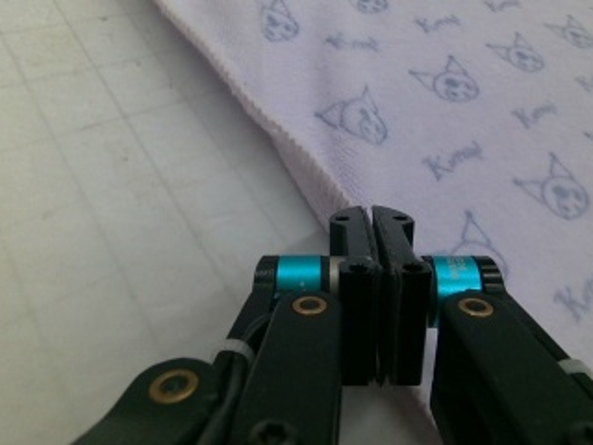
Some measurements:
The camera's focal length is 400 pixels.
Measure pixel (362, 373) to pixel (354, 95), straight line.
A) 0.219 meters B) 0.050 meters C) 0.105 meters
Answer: C)
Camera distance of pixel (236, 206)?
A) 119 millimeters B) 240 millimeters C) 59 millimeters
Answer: A)
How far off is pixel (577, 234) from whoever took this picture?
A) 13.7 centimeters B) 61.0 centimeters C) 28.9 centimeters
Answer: A)
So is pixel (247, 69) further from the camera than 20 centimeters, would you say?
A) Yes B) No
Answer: B)
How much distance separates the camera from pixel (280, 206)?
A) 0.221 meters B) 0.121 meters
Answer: B)
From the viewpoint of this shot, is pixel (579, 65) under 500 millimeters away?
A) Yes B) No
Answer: A)
